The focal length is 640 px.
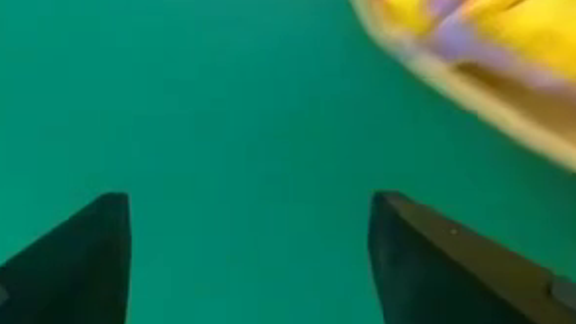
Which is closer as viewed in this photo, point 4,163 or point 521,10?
point 521,10

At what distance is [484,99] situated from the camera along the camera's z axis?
17.3 cm

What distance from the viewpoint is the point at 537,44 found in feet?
0.59

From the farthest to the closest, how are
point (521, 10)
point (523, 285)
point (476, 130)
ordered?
point (476, 130), point (521, 10), point (523, 285)

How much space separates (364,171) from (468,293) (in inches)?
6.21

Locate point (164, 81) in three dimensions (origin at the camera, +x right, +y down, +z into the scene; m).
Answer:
(-0.048, -0.031, 0.241)

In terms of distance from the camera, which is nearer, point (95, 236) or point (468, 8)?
point (95, 236)

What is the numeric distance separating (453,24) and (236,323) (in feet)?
0.46

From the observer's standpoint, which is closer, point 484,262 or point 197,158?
point 484,262

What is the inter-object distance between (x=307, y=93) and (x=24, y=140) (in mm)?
116

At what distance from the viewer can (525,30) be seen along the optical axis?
0.18 metres

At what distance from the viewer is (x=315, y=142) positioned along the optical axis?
0.24 m

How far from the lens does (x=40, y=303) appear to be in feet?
0.21

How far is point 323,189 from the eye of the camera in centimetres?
24.0

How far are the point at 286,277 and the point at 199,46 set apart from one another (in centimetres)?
9.3

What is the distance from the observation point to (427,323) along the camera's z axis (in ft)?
0.30

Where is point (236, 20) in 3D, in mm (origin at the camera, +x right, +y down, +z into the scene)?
(-19, -53, 236)

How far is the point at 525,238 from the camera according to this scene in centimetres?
23.6

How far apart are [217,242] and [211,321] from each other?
31 millimetres

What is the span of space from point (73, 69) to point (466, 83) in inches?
5.88

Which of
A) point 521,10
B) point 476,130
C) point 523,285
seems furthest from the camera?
point 476,130

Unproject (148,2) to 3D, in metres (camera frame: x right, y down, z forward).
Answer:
(-0.054, -0.061, 0.238)

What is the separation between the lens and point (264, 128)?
0.24m
